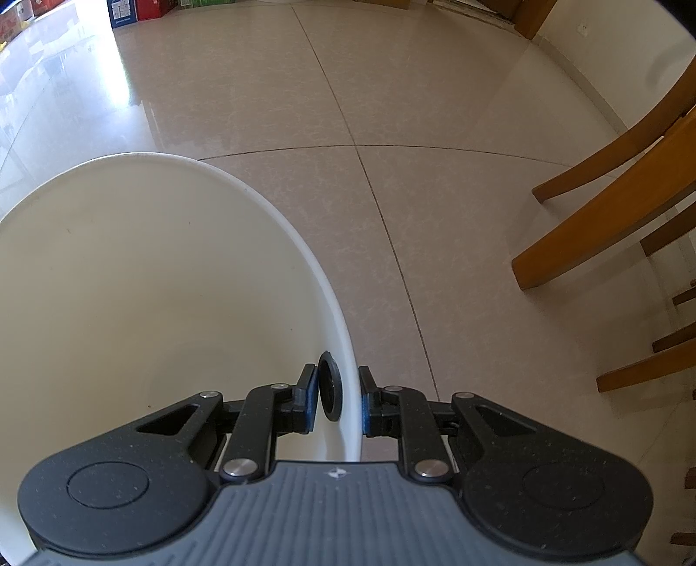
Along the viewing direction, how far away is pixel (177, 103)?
Approx. 475 mm.

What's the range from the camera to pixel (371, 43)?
Approx. 678 mm.

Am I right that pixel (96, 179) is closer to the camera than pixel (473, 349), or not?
Yes.

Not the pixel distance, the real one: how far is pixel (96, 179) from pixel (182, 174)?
Approx. 49 mm.

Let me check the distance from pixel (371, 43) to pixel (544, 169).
Approx. 567 mm.

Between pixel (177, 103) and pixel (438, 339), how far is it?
Approx. 622 mm.

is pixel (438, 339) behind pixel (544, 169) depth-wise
No.

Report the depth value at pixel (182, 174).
Approx. 125 mm.

